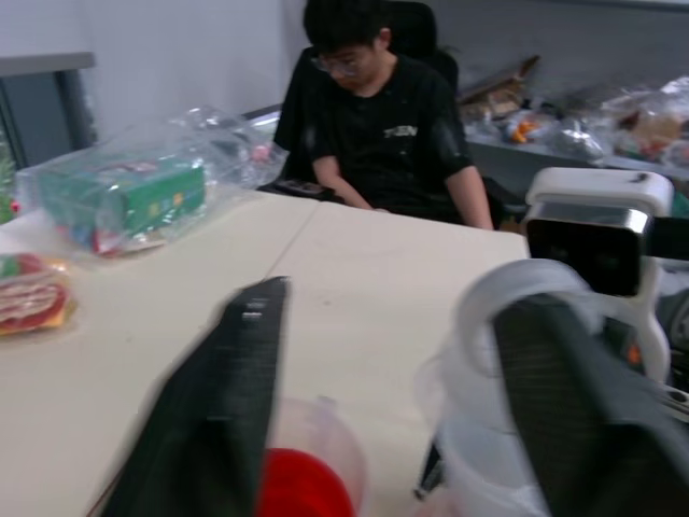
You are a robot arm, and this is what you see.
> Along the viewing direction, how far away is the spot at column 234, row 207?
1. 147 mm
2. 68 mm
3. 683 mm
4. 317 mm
3
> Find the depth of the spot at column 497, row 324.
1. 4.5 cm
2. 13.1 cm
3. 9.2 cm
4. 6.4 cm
3
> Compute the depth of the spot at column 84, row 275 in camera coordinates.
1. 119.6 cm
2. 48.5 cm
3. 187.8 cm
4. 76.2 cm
2
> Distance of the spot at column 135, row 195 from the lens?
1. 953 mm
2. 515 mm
2
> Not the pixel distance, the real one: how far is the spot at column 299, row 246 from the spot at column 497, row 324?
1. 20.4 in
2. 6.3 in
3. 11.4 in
1
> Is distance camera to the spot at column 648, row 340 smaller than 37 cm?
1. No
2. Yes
2
